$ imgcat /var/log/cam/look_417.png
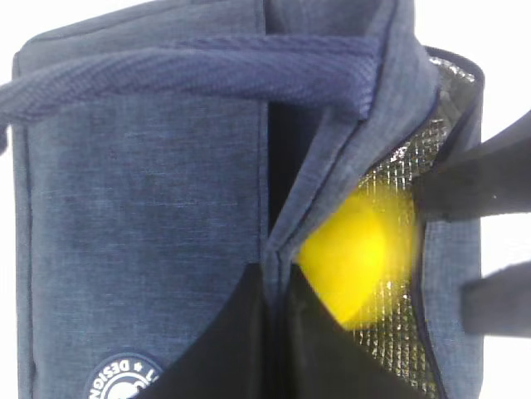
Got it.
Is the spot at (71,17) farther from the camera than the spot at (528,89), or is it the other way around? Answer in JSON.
{"result": "spot at (528,89)"}
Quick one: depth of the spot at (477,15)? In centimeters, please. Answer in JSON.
{"result_cm": 32.1}
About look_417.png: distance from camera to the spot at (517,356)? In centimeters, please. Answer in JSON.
{"result_cm": 33.3}
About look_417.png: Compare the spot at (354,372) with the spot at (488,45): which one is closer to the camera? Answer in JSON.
{"result": "spot at (354,372)"}
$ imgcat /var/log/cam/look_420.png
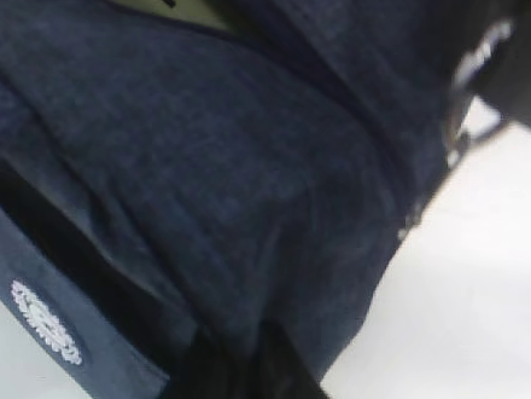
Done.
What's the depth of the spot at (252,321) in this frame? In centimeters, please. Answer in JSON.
{"result_cm": 11.3}
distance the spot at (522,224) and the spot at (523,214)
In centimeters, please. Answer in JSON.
{"result_cm": 0.5}
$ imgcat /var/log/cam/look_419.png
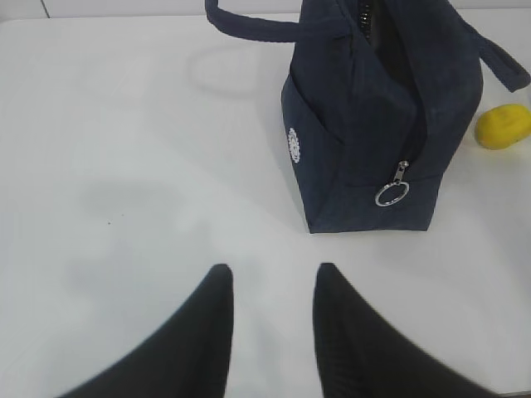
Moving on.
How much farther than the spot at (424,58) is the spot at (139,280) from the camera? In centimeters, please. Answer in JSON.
{"result_cm": 7.1}
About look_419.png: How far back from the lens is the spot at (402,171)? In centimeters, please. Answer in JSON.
{"result_cm": 34.3}
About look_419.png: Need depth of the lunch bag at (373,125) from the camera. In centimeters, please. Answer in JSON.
{"result_cm": 31.3}
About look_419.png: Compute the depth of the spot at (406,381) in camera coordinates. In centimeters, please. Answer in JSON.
{"result_cm": 6.4}
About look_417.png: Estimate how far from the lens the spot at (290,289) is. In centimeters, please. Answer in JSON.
{"result_cm": 9.9}
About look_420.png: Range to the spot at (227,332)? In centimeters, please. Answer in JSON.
{"result_cm": 10.6}
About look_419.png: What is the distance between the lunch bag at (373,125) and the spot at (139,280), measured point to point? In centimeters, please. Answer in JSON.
{"result_cm": 25.4}
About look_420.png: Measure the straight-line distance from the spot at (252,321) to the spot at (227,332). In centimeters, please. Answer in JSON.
{"result_cm": 0.8}
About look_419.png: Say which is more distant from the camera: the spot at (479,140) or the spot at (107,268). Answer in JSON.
{"result": "spot at (479,140)"}
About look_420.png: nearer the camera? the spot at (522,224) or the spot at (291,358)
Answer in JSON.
{"result": "spot at (291,358)"}
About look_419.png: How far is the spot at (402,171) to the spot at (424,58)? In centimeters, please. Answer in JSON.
{"result_cm": 9.1}
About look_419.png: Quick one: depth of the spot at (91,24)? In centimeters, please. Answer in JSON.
{"result_cm": 61.6}
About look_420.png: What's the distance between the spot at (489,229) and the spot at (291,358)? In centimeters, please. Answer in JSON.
{"result_cm": 20.4}
